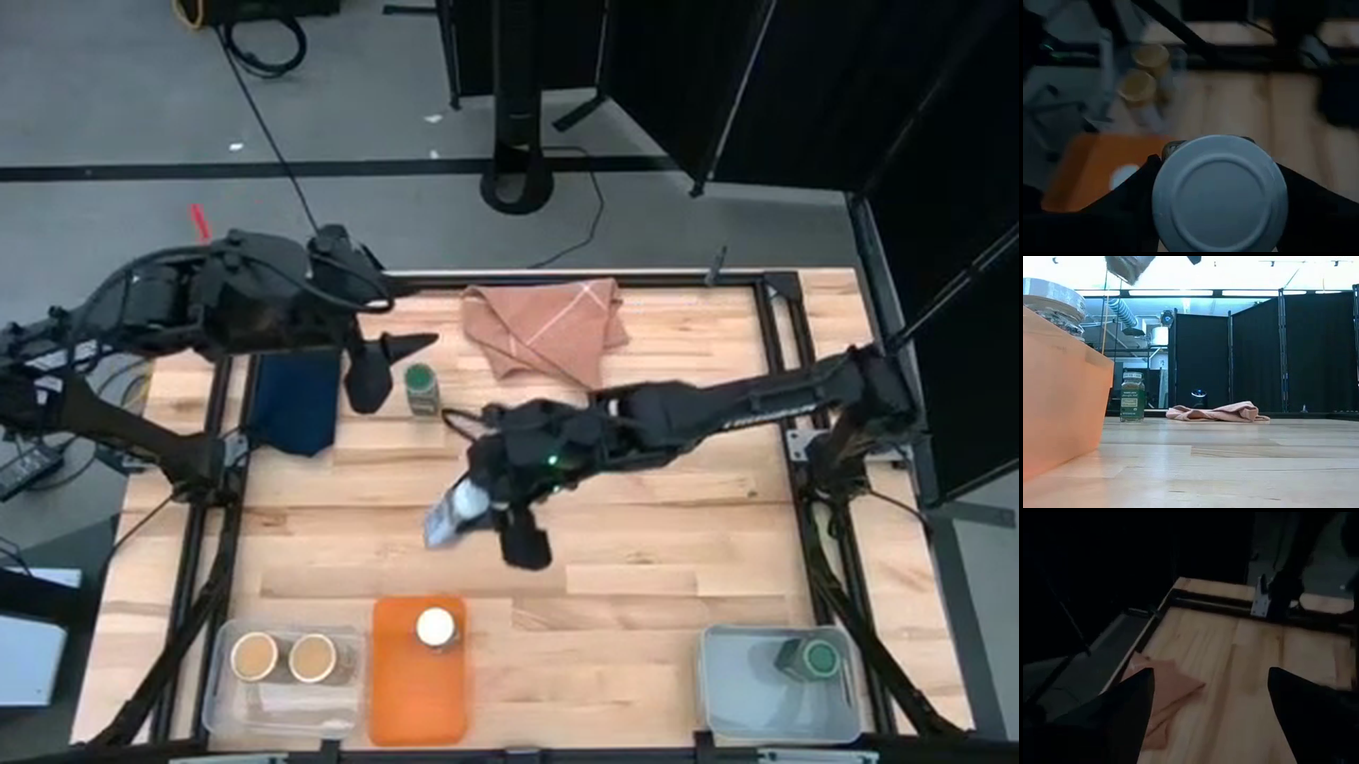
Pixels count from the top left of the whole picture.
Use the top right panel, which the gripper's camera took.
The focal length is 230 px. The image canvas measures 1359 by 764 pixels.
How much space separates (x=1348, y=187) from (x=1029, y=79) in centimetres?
223.0

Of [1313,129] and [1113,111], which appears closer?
[1313,129]

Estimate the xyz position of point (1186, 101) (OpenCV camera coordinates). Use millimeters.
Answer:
(-9, -51, 478)

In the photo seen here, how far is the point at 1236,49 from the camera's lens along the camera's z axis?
1.723ft

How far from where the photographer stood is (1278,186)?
0.248 ft

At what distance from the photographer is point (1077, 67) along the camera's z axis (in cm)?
58.8

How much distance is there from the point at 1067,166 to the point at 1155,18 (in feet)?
0.992

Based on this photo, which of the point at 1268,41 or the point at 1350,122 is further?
the point at 1268,41

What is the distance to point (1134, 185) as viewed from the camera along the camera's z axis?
75mm

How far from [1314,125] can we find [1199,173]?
1.322ft

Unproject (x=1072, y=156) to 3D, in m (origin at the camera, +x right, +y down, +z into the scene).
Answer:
(-0.194, 0.050, 0.374)

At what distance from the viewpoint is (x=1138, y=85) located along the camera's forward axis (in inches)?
14.00

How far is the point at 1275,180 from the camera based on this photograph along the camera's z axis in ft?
0.248

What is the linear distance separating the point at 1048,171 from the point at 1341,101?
1.493 metres

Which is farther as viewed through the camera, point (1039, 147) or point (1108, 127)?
point (1039, 147)

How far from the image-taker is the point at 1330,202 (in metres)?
0.063

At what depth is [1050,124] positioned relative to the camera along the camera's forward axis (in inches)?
61.31
